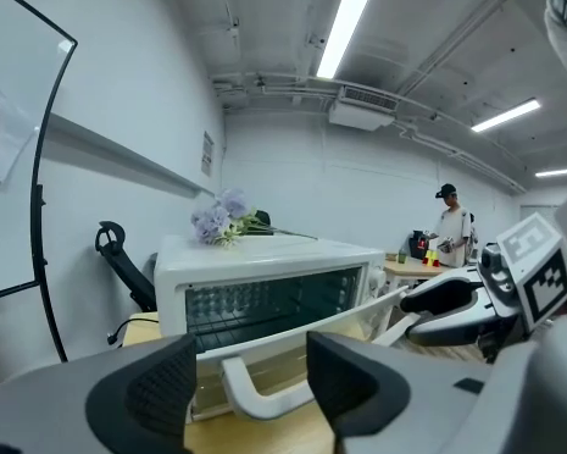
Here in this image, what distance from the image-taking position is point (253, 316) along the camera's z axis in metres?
0.474

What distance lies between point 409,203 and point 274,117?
3.044 meters

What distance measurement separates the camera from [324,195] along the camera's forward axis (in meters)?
3.277

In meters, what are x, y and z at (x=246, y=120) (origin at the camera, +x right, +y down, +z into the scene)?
(-0.615, -1.979, 3.120)

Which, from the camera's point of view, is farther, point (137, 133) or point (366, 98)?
point (366, 98)

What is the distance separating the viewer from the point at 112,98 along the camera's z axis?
0.650m

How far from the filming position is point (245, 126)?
3.124m

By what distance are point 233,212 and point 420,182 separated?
14.442 ft

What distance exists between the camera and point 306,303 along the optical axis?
46.7 cm

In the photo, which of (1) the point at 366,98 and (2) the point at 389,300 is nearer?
(2) the point at 389,300

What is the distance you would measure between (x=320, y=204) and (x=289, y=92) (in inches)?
74.76

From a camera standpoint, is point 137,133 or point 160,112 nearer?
point 137,133

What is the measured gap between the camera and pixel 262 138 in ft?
10.362

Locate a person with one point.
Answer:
(456, 221)

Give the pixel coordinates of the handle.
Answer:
(235, 388)

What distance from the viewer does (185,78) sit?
1.445 metres

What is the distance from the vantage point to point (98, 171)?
76.2cm

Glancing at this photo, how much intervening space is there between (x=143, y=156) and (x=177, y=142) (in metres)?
0.560

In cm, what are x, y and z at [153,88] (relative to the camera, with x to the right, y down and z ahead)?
(-91.1, -106.9, 98.9)
